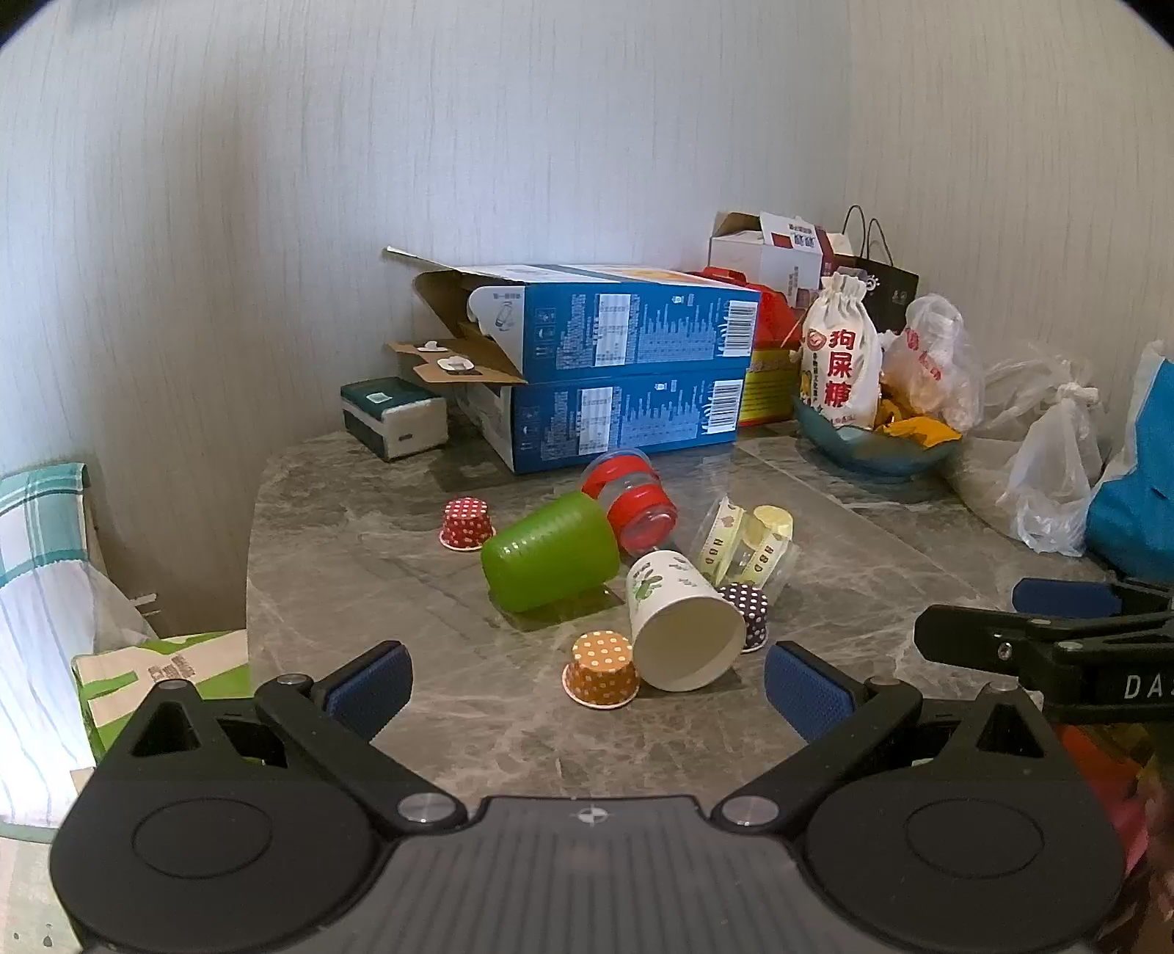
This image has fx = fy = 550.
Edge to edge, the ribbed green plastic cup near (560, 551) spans 63 mm.
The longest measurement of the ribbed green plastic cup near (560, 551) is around 94 mm.
